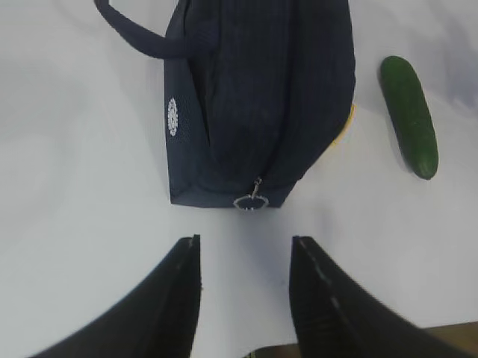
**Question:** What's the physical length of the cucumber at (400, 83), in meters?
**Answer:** 0.171 meters

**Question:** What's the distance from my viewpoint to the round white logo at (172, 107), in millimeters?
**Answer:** 334 millimeters

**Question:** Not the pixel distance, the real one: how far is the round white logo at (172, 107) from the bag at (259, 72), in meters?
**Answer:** 0.137 meters

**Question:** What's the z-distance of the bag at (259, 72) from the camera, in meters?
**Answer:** 0.218 meters

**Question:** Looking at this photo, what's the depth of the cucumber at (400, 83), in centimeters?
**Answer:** 47.1 centimeters

